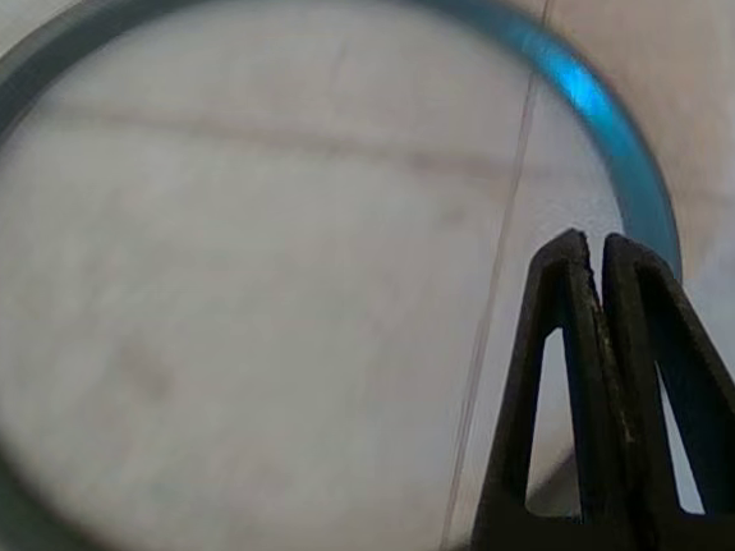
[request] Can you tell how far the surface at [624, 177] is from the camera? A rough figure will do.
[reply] 29 centimetres
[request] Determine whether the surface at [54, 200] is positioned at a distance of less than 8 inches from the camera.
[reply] no
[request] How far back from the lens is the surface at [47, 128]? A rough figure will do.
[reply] 27 centimetres
